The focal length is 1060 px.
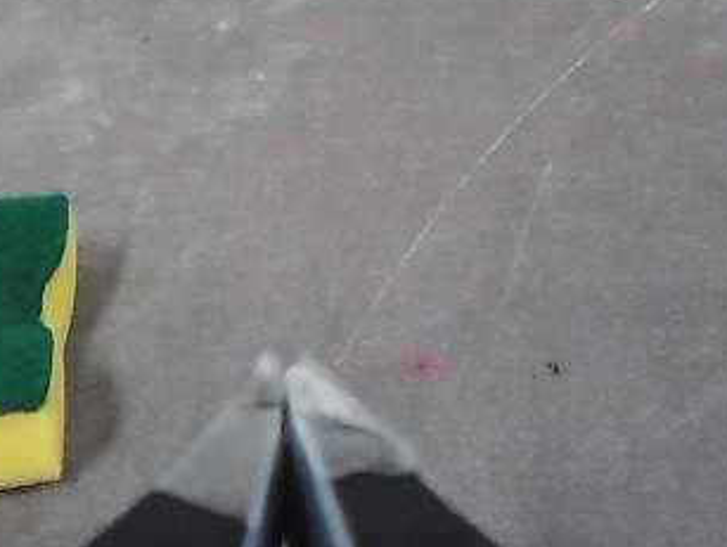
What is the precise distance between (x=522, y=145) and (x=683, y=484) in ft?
0.533

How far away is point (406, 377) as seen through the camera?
309 mm

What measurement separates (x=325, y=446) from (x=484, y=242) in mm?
253

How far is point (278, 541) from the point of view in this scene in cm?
12.0

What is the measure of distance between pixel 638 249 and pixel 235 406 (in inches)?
9.84

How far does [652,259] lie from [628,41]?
0.152 metres

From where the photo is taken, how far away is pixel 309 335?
0.327 metres

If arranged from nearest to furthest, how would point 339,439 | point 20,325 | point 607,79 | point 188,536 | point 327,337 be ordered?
point 188,536
point 339,439
point 20,325
point 327,337
point 607,79

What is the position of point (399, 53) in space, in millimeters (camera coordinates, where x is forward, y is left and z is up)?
(472, -16, 98)

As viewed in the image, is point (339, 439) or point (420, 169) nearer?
point (339, 439)

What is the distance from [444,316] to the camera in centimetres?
32.8

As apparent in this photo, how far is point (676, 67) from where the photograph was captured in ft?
1.425

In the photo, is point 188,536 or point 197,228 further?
point 197,228

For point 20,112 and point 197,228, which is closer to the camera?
point 197,228

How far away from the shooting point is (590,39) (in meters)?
0.464

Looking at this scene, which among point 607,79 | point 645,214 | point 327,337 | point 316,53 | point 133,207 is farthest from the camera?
point 316,53

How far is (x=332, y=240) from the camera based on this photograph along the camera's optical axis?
0.365m

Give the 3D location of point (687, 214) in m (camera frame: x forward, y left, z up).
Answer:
(0.357, -0.105, 0.020)

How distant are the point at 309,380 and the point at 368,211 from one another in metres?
0.250

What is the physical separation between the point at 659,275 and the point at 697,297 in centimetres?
1.4

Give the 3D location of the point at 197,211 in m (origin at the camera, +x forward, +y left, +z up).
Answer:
(0.387, 0.061, 0.022)

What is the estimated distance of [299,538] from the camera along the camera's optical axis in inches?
4.58

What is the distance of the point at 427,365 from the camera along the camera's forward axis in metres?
0.312
